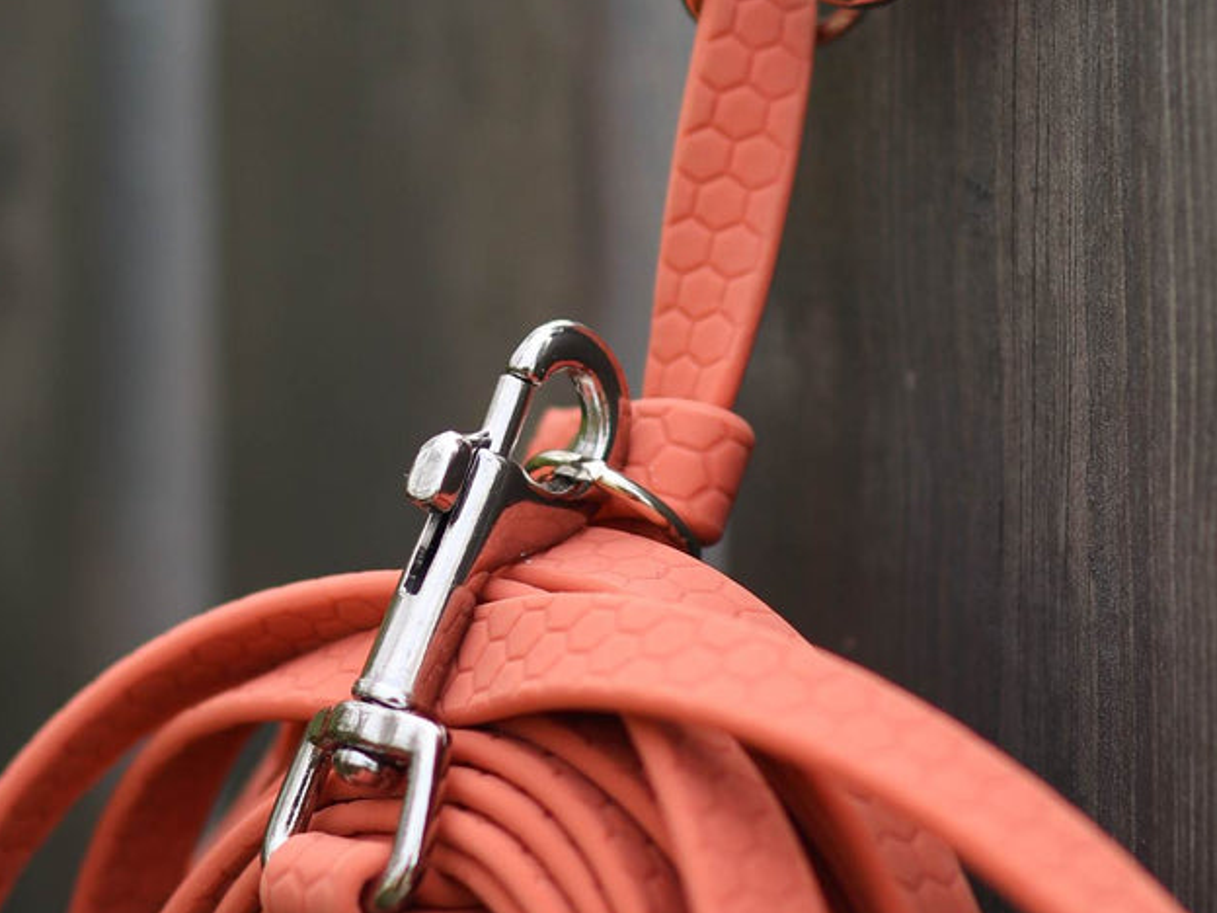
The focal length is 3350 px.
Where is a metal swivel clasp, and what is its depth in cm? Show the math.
Position in the image: (449, 586)
Opposite edges: (268, 859), (593, 334)
Size in pixels = √((593 − 268)² + (859 − 334)²) = 617 px
Physical size ≈ 7.6 cm
Depth = focal length × physical size / size in pixels = 3350 × 7.6 / 617 = 41.3 cm
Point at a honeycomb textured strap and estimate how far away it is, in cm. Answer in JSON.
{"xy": [724, 86], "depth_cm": 43.7}
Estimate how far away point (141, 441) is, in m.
0.761
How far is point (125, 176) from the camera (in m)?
0.749
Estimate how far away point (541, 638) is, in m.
0.400
